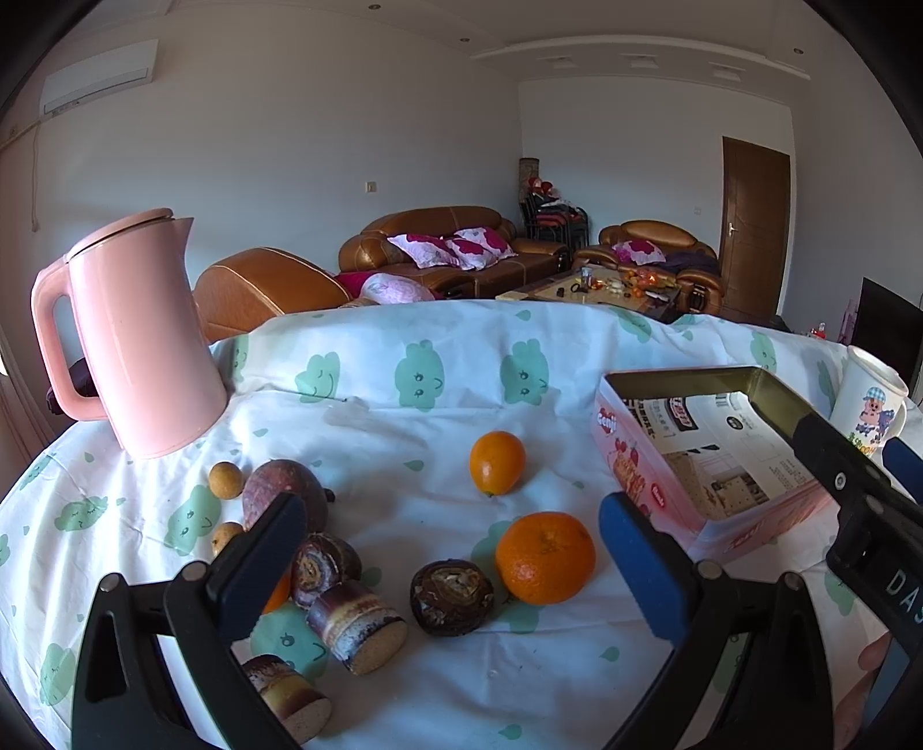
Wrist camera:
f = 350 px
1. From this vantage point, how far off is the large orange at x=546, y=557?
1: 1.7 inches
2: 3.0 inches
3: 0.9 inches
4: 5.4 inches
4
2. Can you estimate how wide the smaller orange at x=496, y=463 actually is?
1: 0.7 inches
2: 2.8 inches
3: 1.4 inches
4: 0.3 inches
3
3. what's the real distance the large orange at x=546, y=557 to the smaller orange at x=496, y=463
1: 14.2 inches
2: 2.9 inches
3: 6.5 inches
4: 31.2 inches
2
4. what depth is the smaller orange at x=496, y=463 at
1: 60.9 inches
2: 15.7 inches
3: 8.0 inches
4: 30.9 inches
3
